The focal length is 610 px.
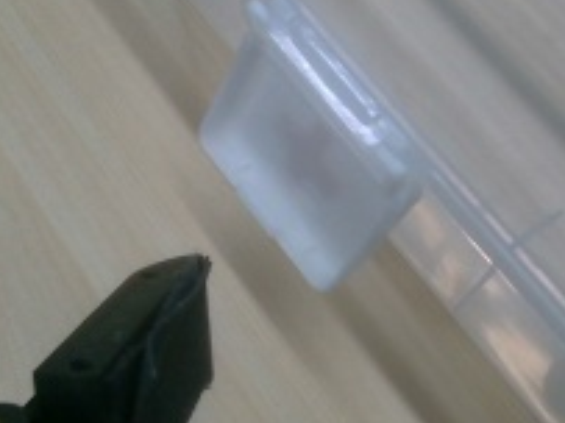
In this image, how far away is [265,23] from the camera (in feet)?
0.53

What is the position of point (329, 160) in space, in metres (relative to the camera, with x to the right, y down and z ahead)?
(0.014, -0.015, 0.174)

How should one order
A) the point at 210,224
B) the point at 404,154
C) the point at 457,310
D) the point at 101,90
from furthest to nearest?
1. the point at 101,90
2. the point at 210,224
3. the point at 457,310
4. the point at 404,154

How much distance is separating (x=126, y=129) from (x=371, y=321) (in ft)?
0.43

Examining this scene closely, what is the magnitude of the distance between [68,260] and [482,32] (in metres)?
0.20

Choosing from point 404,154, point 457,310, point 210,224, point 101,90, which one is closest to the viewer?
point 404,154

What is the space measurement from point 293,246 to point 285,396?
0.07m

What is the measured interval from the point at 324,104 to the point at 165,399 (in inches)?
3.65

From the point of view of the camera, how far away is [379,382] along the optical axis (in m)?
0.22

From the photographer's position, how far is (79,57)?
0.916 ft

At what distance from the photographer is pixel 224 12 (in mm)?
280

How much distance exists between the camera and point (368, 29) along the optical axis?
27.2 centimetres

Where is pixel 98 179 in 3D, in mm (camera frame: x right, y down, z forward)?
(-74, -13, 260)

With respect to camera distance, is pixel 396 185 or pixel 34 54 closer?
pixel 396 185

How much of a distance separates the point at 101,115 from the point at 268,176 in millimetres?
107

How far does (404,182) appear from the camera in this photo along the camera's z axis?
0.15 m

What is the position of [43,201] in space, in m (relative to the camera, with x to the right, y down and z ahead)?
(-0.095, -0.003, 0.259)

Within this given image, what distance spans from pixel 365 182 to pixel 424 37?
0.442 feet

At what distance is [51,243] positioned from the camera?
0.25 meters

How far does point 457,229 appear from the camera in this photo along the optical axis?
0.785 feet

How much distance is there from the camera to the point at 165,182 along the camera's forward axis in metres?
0.26

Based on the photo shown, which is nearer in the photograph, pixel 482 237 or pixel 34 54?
pixel 482 237

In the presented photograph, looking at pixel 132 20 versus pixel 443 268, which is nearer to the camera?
pixel 443 268
